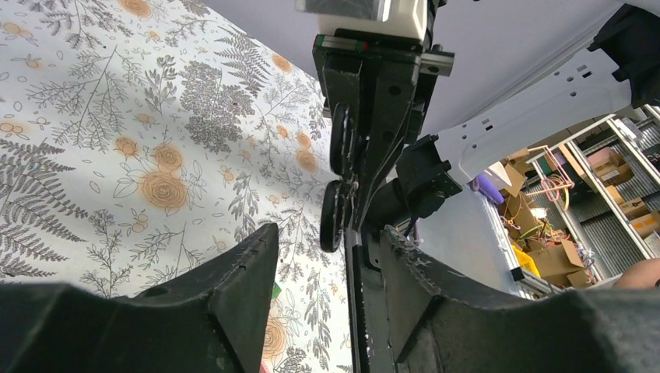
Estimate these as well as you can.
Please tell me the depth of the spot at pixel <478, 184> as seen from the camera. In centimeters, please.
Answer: The camera is 92.1cm from the spot at pixel <478, 184>.
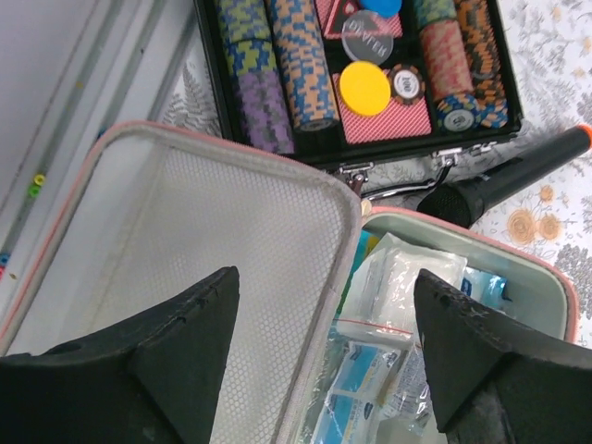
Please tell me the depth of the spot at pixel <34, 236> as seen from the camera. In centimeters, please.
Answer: The camera is 34.4cm from the spot at pixel <34, 236>.
